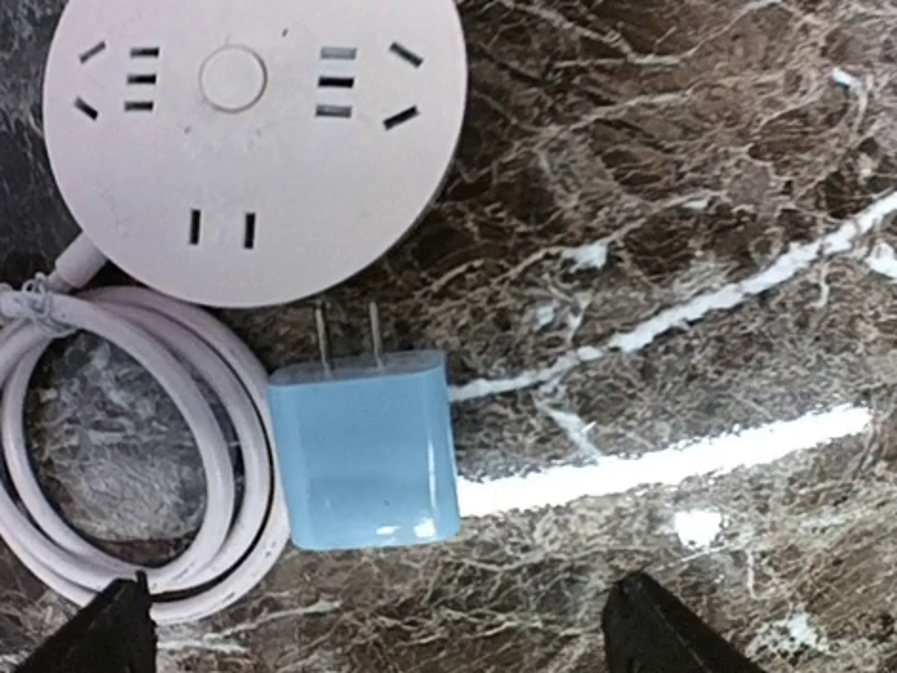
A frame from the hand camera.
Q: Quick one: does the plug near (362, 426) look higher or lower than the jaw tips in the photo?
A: higher
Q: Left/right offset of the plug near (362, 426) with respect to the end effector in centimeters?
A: 0.5 centimeters to the left
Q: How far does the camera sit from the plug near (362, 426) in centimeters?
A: 14.3 centimeters
